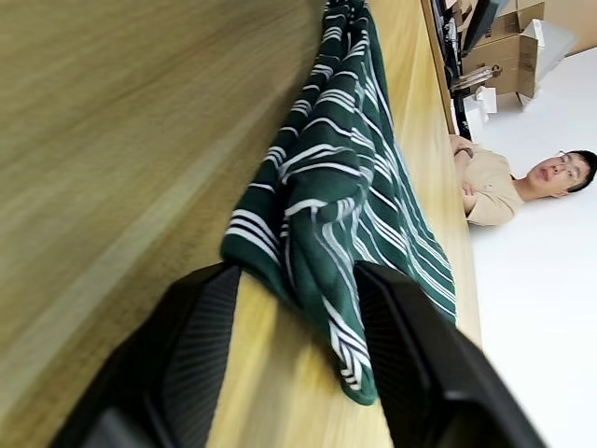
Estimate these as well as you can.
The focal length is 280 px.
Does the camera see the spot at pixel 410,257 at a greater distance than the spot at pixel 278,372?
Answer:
Yes
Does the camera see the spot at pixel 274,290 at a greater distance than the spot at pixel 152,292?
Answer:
Yes
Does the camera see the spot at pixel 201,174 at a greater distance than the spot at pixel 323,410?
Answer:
No
